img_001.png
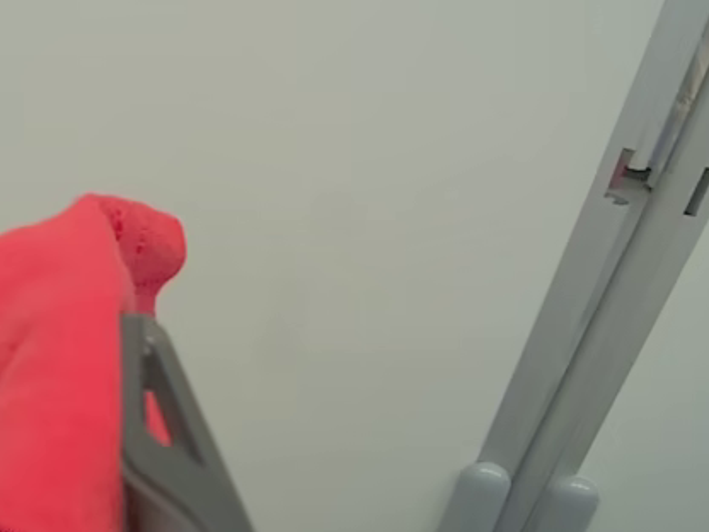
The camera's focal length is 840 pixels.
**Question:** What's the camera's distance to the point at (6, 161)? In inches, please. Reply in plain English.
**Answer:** The point at (6, 161) sits 24.1 in from the camera.

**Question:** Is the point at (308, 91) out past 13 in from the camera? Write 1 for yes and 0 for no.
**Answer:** 1

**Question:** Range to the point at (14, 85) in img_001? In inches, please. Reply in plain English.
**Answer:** The z-distance from the camera to the point at (14, 85) in img_001 is 23.3 in.

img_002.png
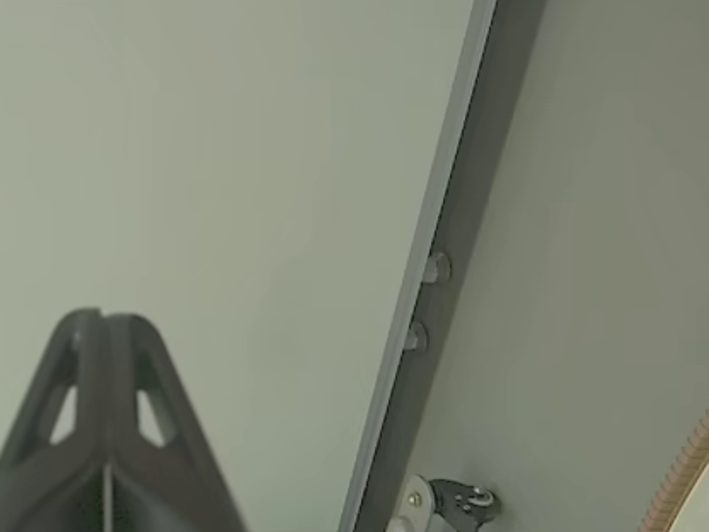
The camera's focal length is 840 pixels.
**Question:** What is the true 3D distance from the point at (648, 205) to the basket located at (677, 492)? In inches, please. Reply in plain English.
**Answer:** The actual distance between the point at (648, 205) and the basket located at (677, 492) is close to 12.0 in.

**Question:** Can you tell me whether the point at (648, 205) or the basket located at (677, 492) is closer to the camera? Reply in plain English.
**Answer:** Weighing the point at (648, 205) against the basket located at (677, 492) for camera distance, the nearer is the basket located at (677, 492).

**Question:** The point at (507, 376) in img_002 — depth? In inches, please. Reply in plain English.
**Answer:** The point at (507, 376) in img_002 is at a depth of 36.2 in.

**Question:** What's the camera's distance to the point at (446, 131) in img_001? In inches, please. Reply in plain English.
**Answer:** The range from the camera to the point at (446, 131) in img_001 is 25.4 in.

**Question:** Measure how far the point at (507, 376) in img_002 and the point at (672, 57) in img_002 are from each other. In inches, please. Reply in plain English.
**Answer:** The point at (507, 376) in img_002 and the point at (672, 57) in img_002 sit about 13.2 in from each other.

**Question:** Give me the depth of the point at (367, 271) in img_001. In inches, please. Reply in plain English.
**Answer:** The distance between the lens and the point at (367, 271) in img_001 is 26.6 in.

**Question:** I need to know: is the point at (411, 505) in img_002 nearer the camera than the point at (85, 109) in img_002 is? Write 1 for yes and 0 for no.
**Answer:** 0

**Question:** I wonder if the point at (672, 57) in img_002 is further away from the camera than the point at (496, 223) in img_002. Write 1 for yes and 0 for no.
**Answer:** 0

